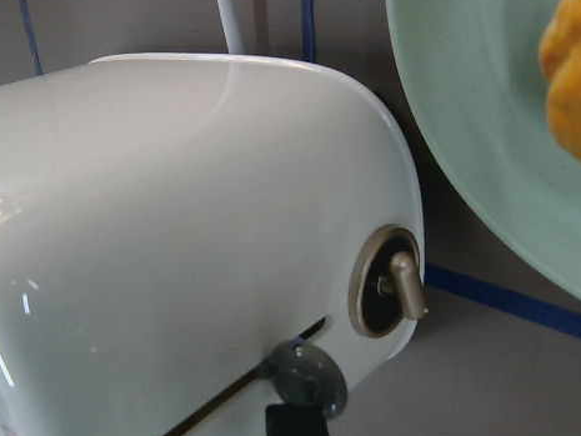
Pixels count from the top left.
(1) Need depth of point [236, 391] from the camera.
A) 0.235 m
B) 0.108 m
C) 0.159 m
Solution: C) 0.159 m
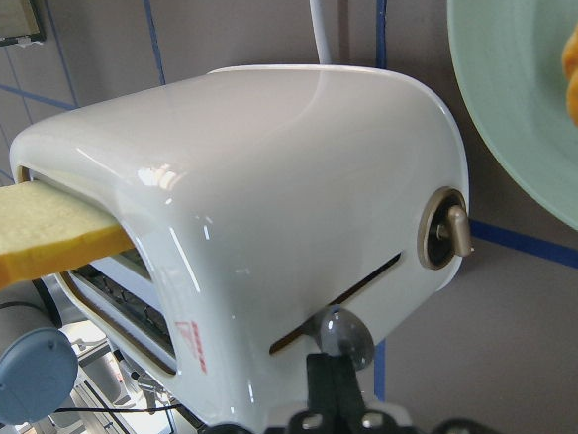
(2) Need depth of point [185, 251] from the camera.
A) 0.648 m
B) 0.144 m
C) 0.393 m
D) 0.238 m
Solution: B) 0.144 m
